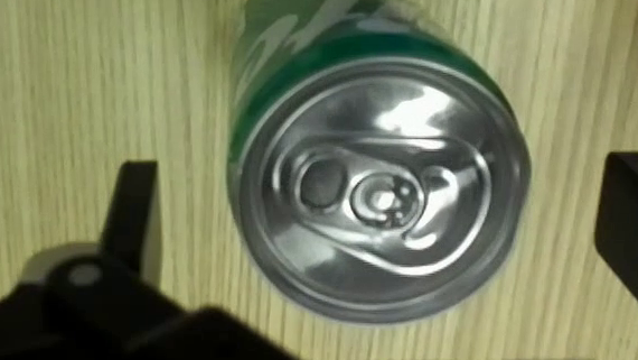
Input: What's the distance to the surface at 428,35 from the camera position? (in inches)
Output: Estimated at 6.4 inches.
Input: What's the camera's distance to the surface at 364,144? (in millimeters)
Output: I'd say 152 millimeters.
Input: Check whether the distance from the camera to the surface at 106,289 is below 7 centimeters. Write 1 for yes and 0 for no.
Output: 0
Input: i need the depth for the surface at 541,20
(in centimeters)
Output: That's 24.6 centimeters.
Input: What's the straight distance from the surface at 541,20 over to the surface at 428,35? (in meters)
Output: Just about 0.097 meters.
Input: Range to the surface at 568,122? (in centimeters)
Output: Looks like 26.0 centimeters.
